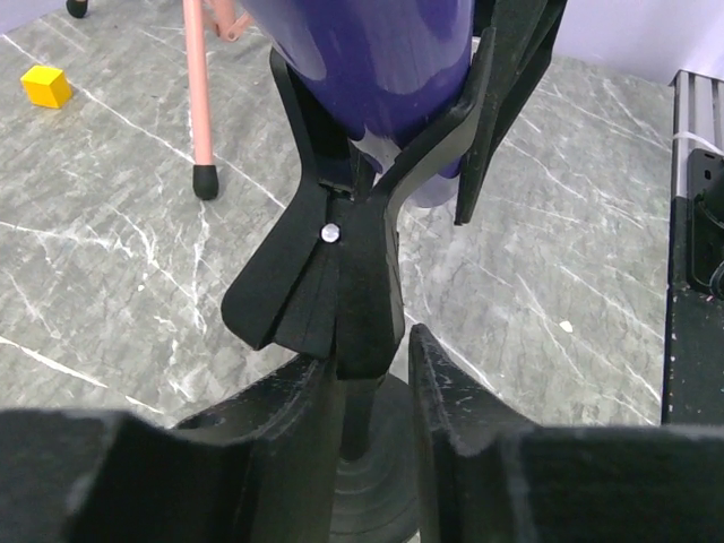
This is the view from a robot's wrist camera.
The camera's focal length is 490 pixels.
Which is closer to the camera if you compare the clip at (338, 272) and the surface at (243, 178)?
=> The clip at (338, 272).
Which is closer to the camera if you compare the surface at (476, 394) and the surface at (108, 278)?
=> The surface at (476, 394).
Which is closer to the camera if you compare the surface at (103, 42) and the surface at (46, 82)?
=> The surface at (46, 82).
Which is closer to the camera if you compare the surface at (679, 28) and the surface at (380, 315)?
=> The surface at (380, 315).
How far apart are the clip at (338, 272) and the surface at (679, 28) in real space, point to point?
=> 68.4cm.
How far off is the surface at (243, 178) from the surface at (46, 82)?
=> 20.4cm.
